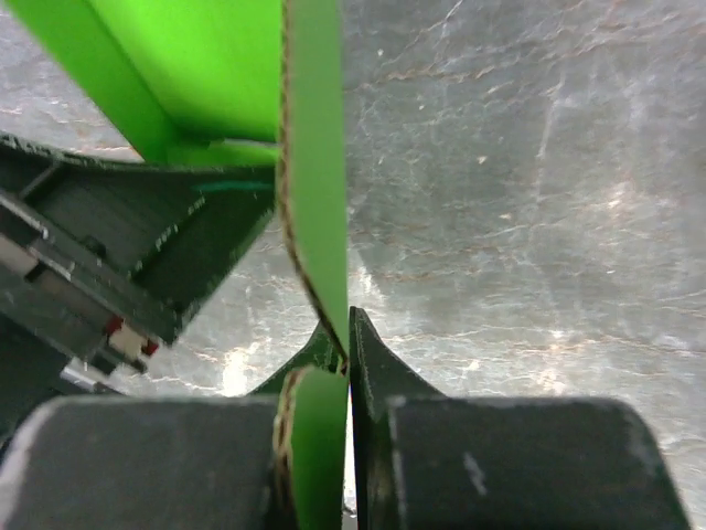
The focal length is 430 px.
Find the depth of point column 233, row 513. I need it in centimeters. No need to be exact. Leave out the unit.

3

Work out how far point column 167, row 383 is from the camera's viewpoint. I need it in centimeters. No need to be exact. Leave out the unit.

30

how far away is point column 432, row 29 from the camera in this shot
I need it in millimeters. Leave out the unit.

173

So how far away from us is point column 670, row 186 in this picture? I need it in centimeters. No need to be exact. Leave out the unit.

16

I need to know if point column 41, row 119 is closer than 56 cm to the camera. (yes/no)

Yes

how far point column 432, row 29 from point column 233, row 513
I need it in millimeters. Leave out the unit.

187

